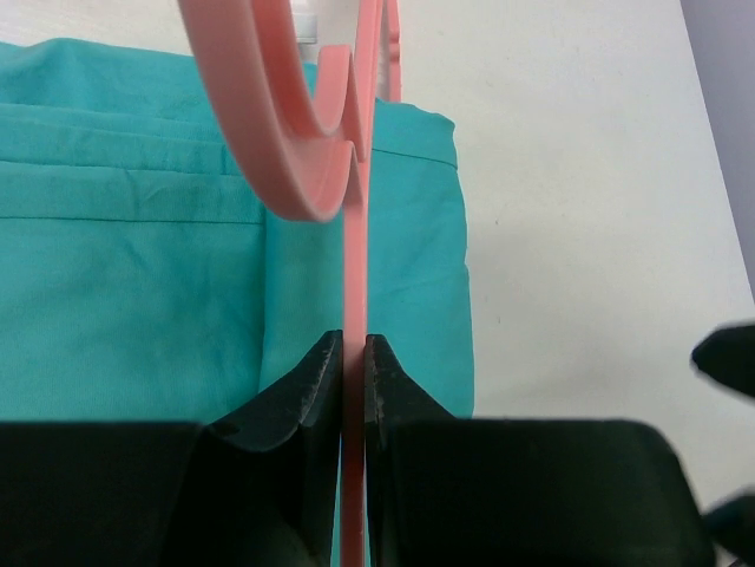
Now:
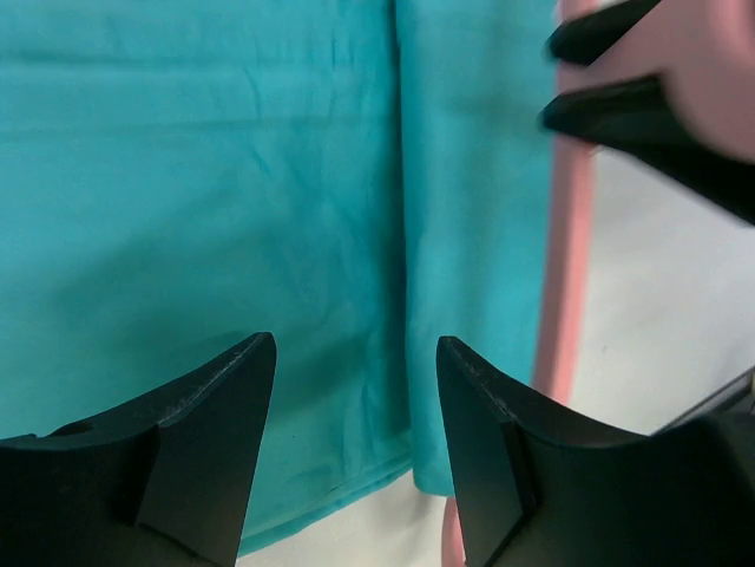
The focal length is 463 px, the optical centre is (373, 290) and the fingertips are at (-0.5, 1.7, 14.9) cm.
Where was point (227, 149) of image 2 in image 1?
[98, 241]
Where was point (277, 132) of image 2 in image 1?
[157, 232]
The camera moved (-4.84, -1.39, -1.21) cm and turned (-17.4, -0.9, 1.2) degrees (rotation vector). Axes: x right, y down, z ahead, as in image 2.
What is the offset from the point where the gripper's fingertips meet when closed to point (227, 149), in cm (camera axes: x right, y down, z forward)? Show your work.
Match in image 1: (98, 241)
Lens distortion: small
With the camera's turn undone = (98, 241) rotated by (17.4, 0.9, -1.2) degrees = (83, 97)
Disparity in x = 83 - 227 = -144 px
Pixels from centre = 83 - 373 = -290 px
Depth = (focal length × move right - pixels from centre × move ahead) / disparity = (463 × (-4.84) - (-290) × (-1.21)) / (-144) = (-2240.92 - 350.9) / (-144) = -2591.82 / (-144) = 18.0 cm
Right of the camera = (x - centre x) × depth / focal length = (227 - 373) × 18.0 / 463 = -5.7 cm
Down from the camera = (y - centre y) × depth / focal length = (149 - 290) × 18.0 / 463 = -5.5 cm
Offset = (right, down, depth) - fingertips = (-5.7, -5.5, 18.0) - (-0.5, 1.7, 14.9) = (-5.2, -7.2, 3.1) cm
Between the fingers? no
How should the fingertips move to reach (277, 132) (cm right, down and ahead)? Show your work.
Match in image 1: (157, 232)
Lens distortion: small
With the camera's turn undone = (157, 232) rotated by (17.4, 0.9, -1.2) degrees = (144, 85)
Disparity in x = 144 - 277 = -133 px
Pixels from centre = 144 - 373 = -229 px
Depth = (focal length × move right - pixels from centre × move ahead) / disparity = (463 × (-4.84) - (-229) × (-1.21)) / (-133) = (-2240.92 - 277.09) / (-133) = -2518.01 / (-133) = 18.9 cm
Right of the camera = (x - centre x) × depth / focal length = (277 - 373) × 18.9 / 463 = -3.9 cm
Down from the camera = (y - centre y) × depth / focal length = (132 - 290) × 18.9 / 463 = -6.4 cm
Offset = (right, down, depth) - fingertips = (-3.9, -6.4, 18.9) - (-0.5, 1.7, 14.9) = (-3.4, -8.1, 4.0) cm
Between the fingers? no
